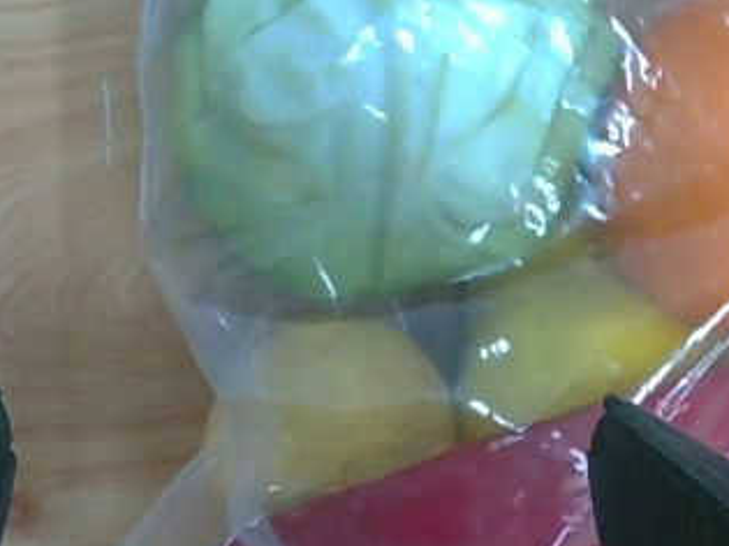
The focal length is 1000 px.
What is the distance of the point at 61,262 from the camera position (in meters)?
0.258

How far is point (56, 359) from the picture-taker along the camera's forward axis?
0.840 ft

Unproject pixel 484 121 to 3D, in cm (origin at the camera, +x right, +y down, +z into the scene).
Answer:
(2.2, -2.8, 19.1)

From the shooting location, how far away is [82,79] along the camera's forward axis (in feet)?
0.864

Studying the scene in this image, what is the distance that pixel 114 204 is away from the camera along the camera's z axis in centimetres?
26.3

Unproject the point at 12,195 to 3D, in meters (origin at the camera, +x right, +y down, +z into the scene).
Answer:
(-0.092, -0.020, 0.256)

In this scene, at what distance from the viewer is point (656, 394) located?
206mm

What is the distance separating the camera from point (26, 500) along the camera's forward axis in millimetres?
251

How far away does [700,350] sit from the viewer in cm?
20.6

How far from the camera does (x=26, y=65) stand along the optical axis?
0.260 m

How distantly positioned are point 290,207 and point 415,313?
0.037 m

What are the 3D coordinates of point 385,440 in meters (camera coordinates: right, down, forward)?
(0.004, 0.036, 0.214)

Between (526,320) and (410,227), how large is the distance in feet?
0.110

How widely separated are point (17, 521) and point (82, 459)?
2.3 centimetres

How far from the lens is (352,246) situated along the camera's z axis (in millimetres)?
204

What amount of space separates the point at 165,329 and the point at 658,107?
0.135 metres

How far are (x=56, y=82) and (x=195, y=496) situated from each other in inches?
4.52

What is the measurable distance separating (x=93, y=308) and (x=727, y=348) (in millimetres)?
154
